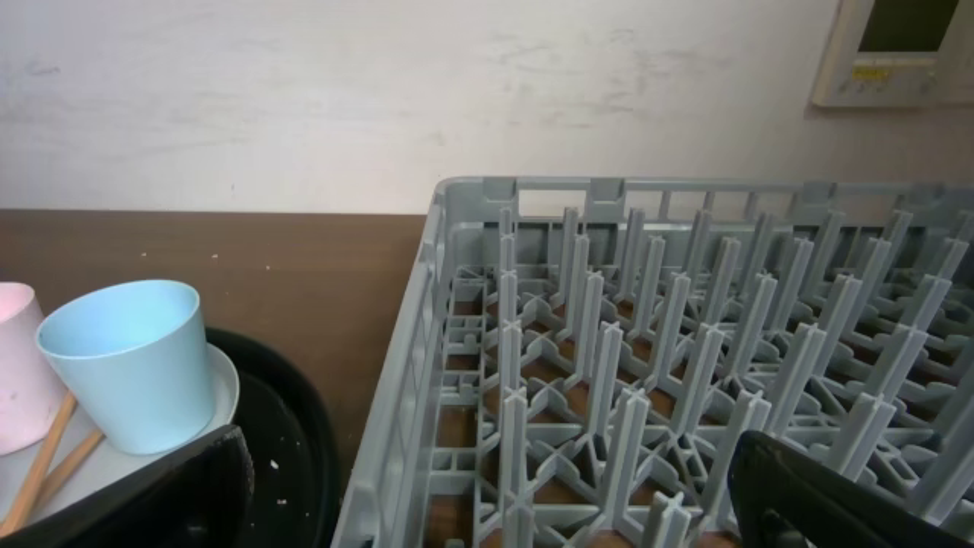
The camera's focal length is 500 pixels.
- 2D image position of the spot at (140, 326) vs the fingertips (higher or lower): higher
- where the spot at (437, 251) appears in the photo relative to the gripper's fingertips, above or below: above
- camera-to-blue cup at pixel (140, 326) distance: 30.4 centimetres
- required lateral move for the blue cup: left
